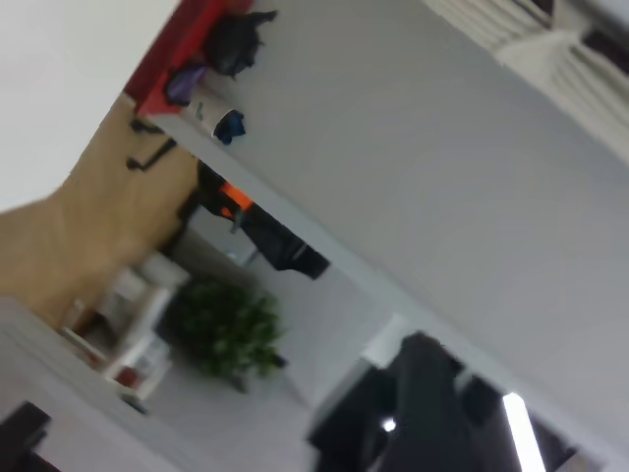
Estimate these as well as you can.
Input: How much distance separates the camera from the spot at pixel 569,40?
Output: The spot at pixel 569,40 sits about 1.05 m away.
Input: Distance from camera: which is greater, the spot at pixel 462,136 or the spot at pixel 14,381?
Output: That's the spot at pixel 14,381.
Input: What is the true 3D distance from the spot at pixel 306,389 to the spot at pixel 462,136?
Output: 2.99 m
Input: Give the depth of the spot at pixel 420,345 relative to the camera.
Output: Approximately 0.12 m.
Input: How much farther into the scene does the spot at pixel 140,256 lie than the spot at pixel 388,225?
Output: 2.21 m, approximately.
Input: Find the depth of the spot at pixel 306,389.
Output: Its depth is about 4.06 m.
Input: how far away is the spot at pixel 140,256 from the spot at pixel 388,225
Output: The distance is about 2.55 m.
